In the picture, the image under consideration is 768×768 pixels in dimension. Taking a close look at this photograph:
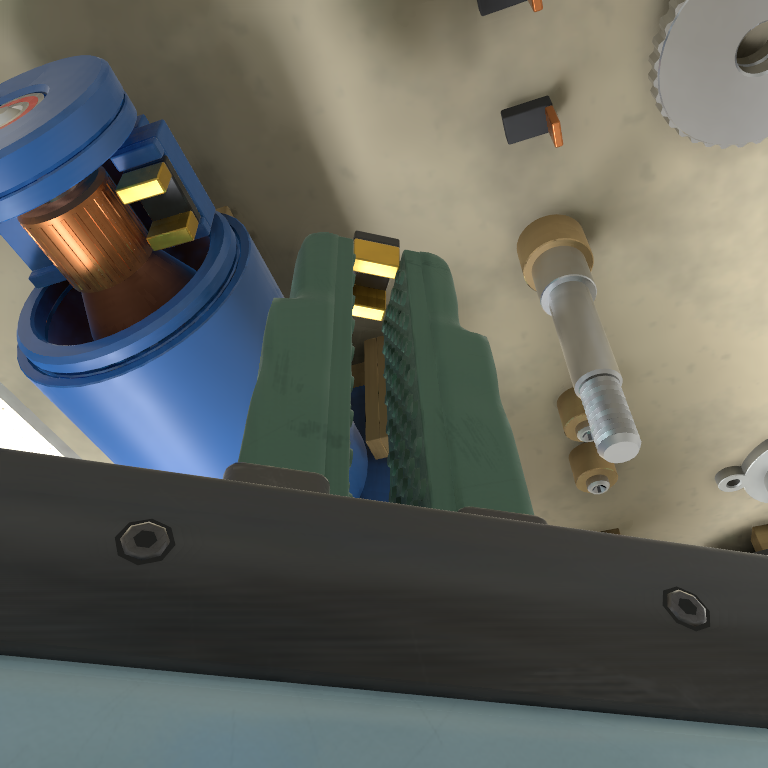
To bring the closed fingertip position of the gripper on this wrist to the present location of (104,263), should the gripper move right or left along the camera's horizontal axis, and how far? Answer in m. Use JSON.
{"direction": "left", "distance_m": 0.057}

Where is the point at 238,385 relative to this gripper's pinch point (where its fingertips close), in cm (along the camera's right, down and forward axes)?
(-3.0, 2.2, 0.9)

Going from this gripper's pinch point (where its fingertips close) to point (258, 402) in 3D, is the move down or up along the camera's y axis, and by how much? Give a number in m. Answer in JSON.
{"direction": "down", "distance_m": 0.025}

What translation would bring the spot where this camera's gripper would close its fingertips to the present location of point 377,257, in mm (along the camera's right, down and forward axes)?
(2, -4, -6)

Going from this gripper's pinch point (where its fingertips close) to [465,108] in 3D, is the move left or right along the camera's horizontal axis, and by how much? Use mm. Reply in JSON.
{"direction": "right", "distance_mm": 25}

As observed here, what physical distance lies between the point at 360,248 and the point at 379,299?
14mm

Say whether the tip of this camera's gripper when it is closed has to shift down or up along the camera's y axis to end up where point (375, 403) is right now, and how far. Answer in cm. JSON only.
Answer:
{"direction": "down", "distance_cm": 2.8}

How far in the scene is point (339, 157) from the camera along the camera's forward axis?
0.193 m

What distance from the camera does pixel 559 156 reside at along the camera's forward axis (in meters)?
0.195

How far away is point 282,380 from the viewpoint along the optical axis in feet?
0.329

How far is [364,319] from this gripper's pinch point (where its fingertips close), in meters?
0.085

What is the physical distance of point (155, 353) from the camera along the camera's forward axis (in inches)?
5.74

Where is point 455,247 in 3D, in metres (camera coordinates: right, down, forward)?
(0.022, -0.043, 0.216)

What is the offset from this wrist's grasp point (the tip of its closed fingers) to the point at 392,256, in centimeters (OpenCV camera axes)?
(0.5, -0.5, -0.5)

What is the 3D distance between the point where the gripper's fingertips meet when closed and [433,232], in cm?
6.8

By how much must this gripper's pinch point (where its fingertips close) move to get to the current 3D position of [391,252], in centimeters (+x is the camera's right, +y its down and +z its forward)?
(0.5, -0.6, -0.4)

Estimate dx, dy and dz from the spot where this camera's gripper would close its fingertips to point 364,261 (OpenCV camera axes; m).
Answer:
(-0.001, -0.003, -0.007)

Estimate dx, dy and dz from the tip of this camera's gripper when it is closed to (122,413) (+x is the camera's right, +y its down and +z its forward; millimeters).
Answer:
(-54, 28, 2)
